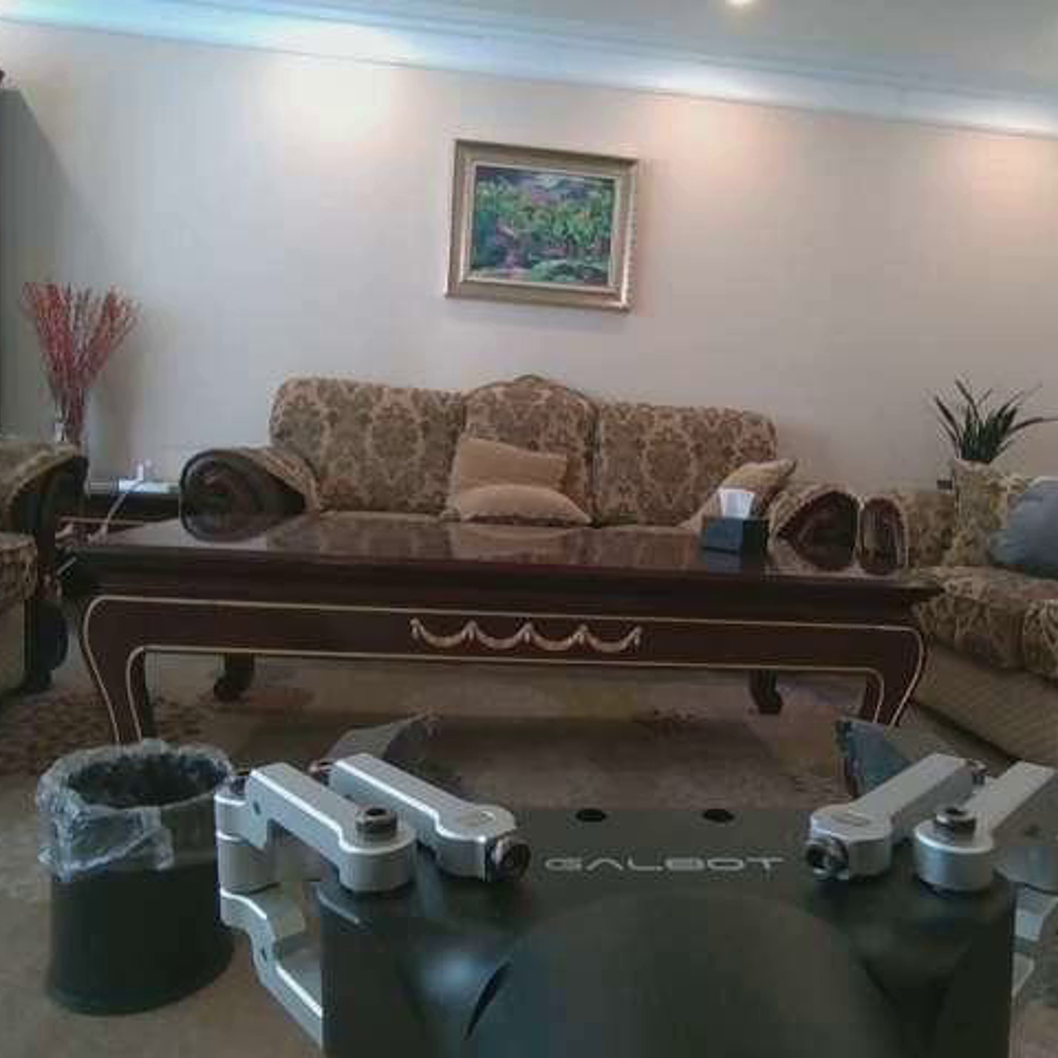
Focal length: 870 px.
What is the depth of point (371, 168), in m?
3.642
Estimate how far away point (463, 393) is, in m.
3.591
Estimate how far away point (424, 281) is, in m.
3.711
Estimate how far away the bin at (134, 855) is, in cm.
114.4
